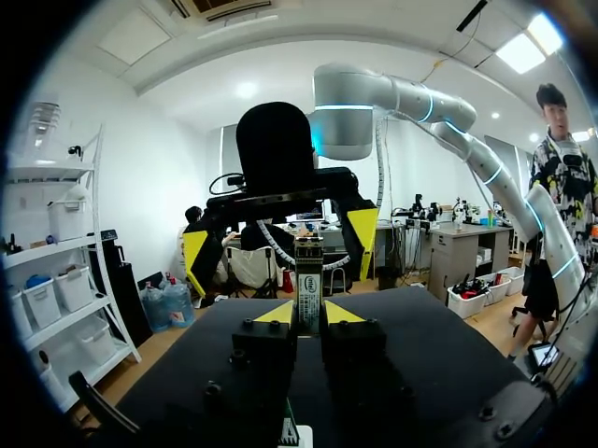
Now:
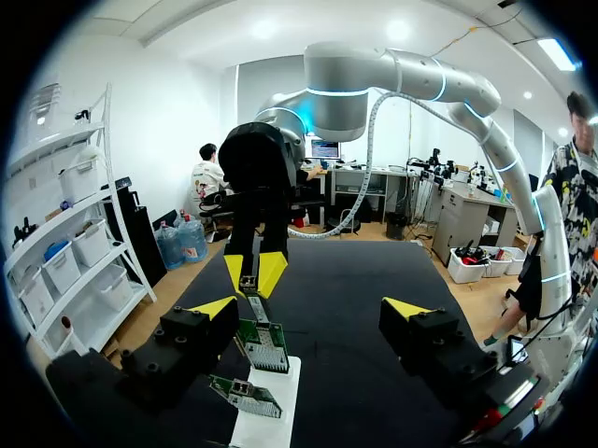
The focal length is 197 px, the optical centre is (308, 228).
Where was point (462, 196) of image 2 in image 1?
[451, 234]
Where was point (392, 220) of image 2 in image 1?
[384, 274]
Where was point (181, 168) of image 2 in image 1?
[167, 229]
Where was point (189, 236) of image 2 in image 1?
[175, 300]
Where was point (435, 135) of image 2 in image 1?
[414, 184]
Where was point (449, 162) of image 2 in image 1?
[433, 204]
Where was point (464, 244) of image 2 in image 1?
[461, 279]
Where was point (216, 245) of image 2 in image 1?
[203, 310]
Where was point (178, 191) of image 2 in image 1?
[164, 253]
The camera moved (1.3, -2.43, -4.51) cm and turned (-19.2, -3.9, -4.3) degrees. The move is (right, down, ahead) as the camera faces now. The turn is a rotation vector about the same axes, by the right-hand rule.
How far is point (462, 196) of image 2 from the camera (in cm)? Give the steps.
Match in image 1: (451, 234)
Lens distortion: too large to triangulate
Depth ≈ 135.3 cm
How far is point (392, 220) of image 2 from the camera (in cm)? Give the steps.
Match in image 1: (384, 274)
Lens distortion: too large to triangulate
Depth ≈ 223.3 cm
